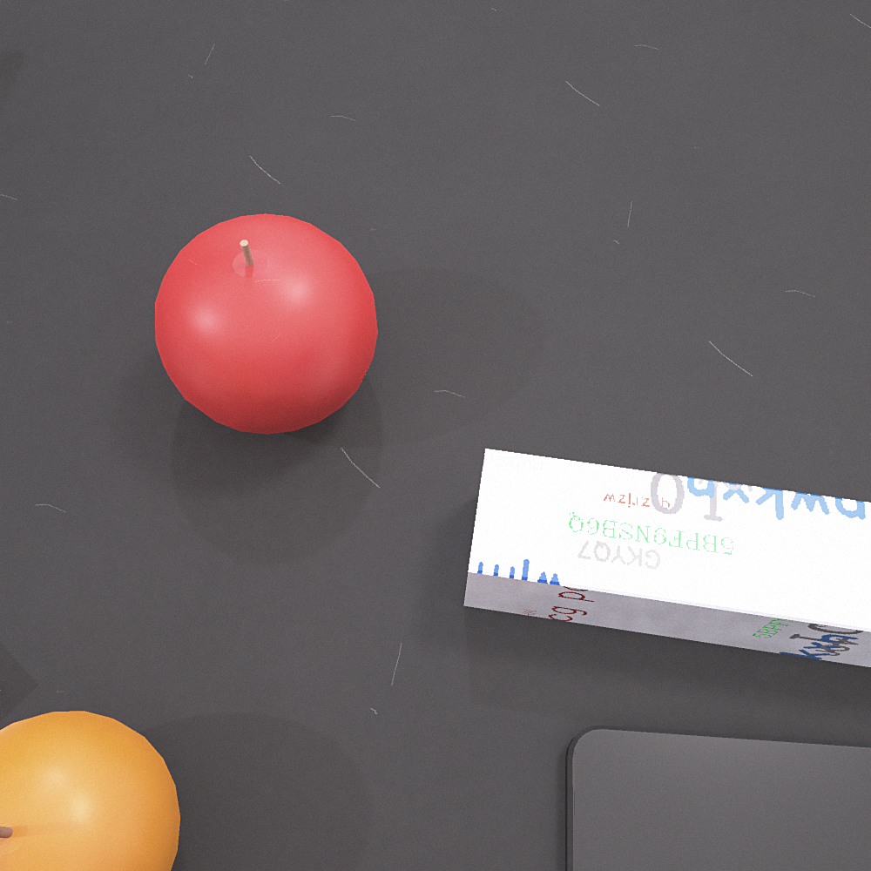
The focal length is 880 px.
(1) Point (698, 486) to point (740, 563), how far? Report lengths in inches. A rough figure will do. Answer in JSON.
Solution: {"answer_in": 1}
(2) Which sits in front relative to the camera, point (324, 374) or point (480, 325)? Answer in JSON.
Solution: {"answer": "point (324, 374)"}
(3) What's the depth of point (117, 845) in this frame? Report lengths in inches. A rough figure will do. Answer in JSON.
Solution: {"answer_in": 9}
